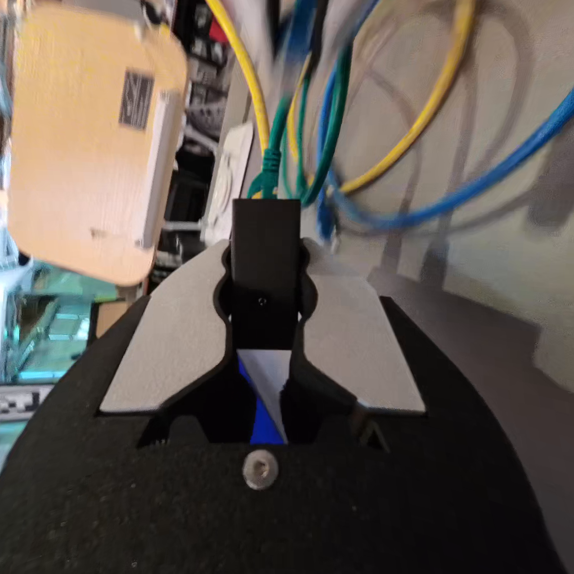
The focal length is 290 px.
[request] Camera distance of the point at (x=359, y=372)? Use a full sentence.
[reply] From the lens, the point at (x=359, y=372) is about 7.2 cm away.
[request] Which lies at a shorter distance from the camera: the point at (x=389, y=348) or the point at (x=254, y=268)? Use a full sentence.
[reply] In the depth comparison of the point at (x=389, y=348) and the point at (x=254, y=268), the closer one is the point at (x=389, y=348).
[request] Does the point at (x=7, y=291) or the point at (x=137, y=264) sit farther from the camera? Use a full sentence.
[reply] Between the point at (x=7, y=291) and the point at (x=137, y=264), the object deeper in the scene is the point at (x=7, y=291).
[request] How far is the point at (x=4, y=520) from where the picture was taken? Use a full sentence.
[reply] In this image, the depth of the point at (x=4, y=520) is roughly 4.6 cm.
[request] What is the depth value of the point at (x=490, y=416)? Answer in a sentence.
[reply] The distance between the camera and the point at (x=490, y=416) comes out to 6.6 cm.
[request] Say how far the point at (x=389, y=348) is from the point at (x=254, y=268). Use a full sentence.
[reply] The vector from the point at (x=389, y=348) to the point at (x=254, y=268) has a length of 4.9 cm.
